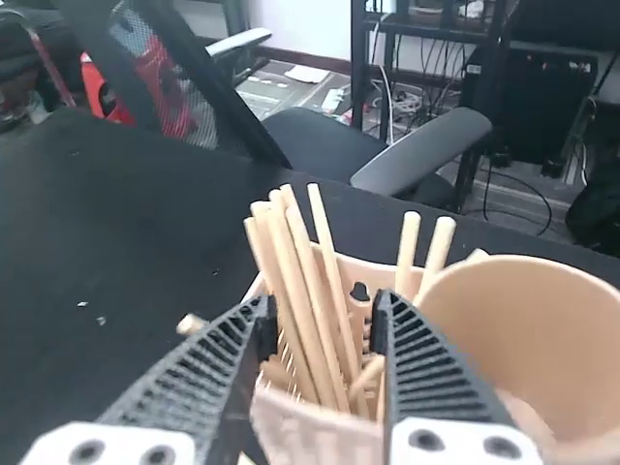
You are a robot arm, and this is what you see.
Question: Less than 300 cm between the lens and the point at column 545, row 173?
Answer: yes

Question: From this vantage point, how far off is the point at column 31, row 191? Round it.
Answer: roughly 52 cm

Question: Tell me how far into the scene the point at column 54, row 67 sits, measured from the camera. Round it.
Answer: roughly 147 cm

Question: Given the point at column 458, row 250 and the point at column 548, row 105, return the one farther from the camera.
Answer: the point at column 548, row 105

Question: Now find how far the point at column 371, row 173 is from the point at column 458, row 250. Round it.
Answer: roughly 21 cm

Question: Is the gap between the camera and the point at column 371, row 173 smaller than 100 cm?
Answer: yes

